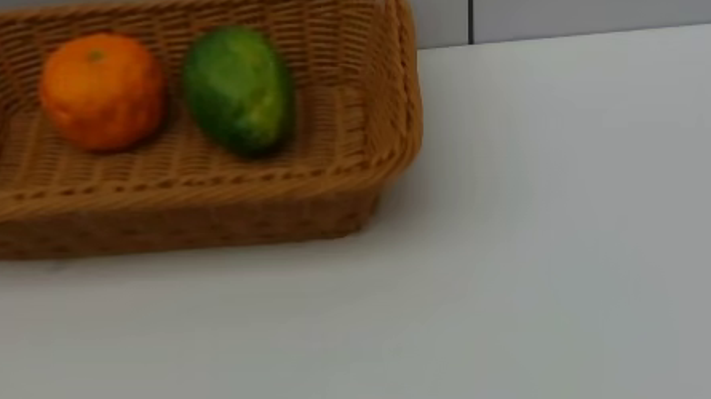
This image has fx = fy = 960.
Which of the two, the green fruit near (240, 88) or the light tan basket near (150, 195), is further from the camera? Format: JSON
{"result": "green fruit"}

